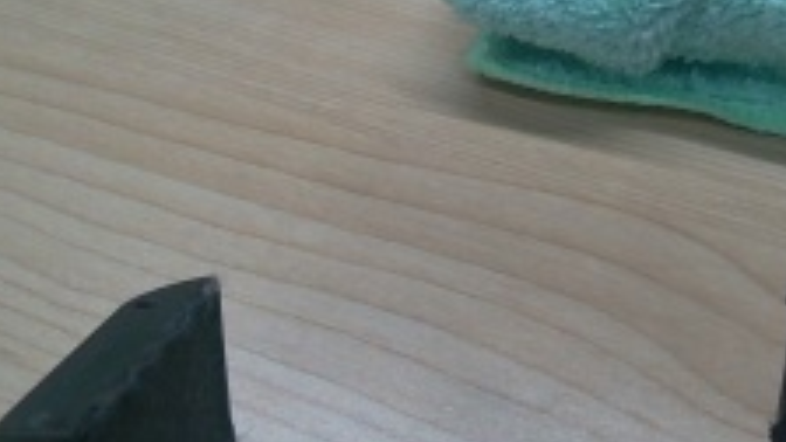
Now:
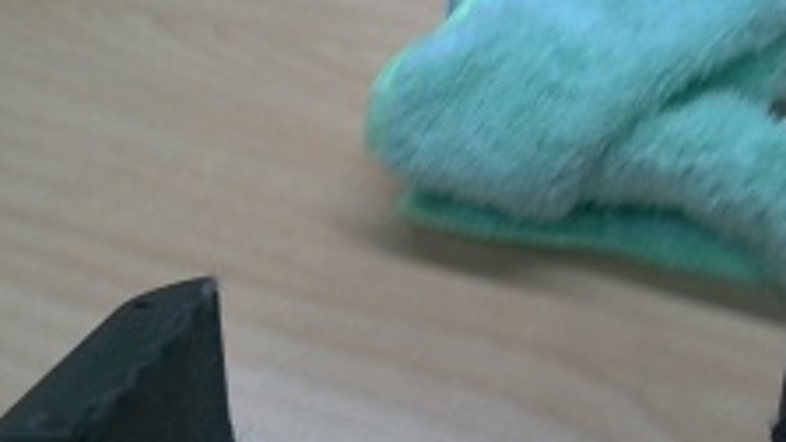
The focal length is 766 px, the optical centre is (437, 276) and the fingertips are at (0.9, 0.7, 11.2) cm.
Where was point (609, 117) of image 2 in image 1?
out of view
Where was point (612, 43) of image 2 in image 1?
out of view
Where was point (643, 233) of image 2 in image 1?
[735, 92]
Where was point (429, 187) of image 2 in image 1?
[511, 29]
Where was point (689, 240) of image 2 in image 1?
out of view
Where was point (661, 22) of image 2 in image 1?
out of view
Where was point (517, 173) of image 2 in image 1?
[611, 10]
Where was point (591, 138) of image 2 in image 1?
out of view
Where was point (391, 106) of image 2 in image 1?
out of view
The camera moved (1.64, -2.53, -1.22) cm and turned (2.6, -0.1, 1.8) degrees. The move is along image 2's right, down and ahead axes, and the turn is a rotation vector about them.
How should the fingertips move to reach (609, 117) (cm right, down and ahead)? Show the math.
In image 1: out of view, so can't triangulate
Depth ≈ 16.6 cm
Right of the camera = (x - centre x) × depth / focal length = (609 - 437) × 16.6 / 766 = 3.7 cm
Down from the camera = (y - centre y) × depth / focal length = (117 - 276) × 16.6 / 766 = -3.4 cm
From the fingertips = (right, down, depth) - fingertips = (3.7, -3.4, 16.6) - (0.9, 0.7, 11.2) = (2.8, -4.1, 5.4) cm
Between the fingers? no
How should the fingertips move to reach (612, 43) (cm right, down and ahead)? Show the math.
In image 1: out of view, so can't triangulate
Depth ≈ 17.1 cm
Right of the camera = (x - centre x) × depth / focal length = (612 - 437) × 17.1 / 766 = 3.9 cm
Down from the camera = (y - centre y) × depth / focal length = (43 - 276) × 17.1 / 766 = -5.2 cm
From the fingertips = (right, down, depth) - fingertips = (3.9, -5.2, 17.1) - (0.9, 0.7, 11.2) = (3.0, -5.9, 5.9) cm
Between the fingers? no
